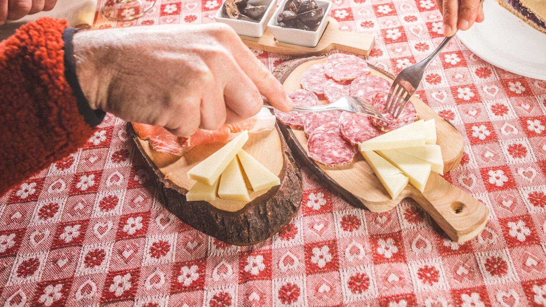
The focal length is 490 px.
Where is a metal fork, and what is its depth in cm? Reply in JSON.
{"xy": [419, 68], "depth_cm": 53.1}
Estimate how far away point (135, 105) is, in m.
0.387
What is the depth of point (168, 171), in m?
0.478
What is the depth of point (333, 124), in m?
0.516
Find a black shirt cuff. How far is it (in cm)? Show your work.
Location: (75, 84)
Edge pixels: (63, 30), (92, 126)
Span in the image = √((92 − 63)² + (126 − 30)²) = 100 px
Physical span ≈ 7.7 cm
Distance = focal length × physical span / span in the image = 490 × 7.7 / 100 = 37.7 cm
